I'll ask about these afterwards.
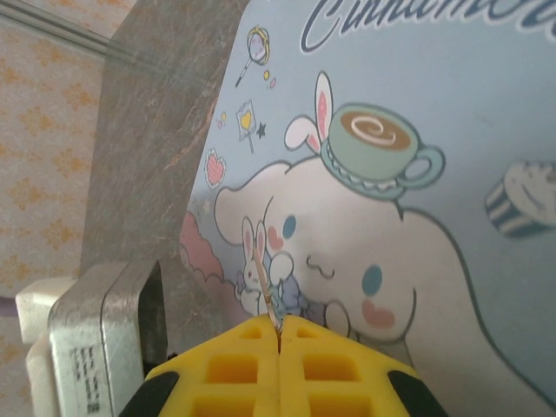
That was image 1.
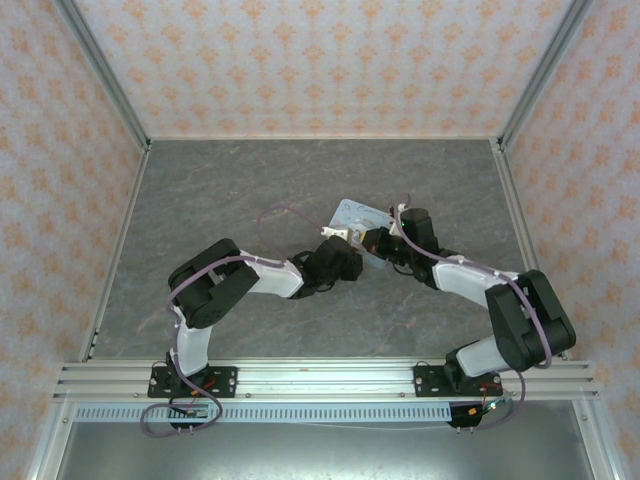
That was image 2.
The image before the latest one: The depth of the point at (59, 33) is 26.1 in.
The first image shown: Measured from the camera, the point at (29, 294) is 4.7 in away.
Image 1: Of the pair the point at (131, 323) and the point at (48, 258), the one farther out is the point at (48, 258).
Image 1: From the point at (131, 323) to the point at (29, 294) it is 2.2 in.
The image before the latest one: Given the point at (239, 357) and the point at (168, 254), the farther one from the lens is the point at (168, 254).
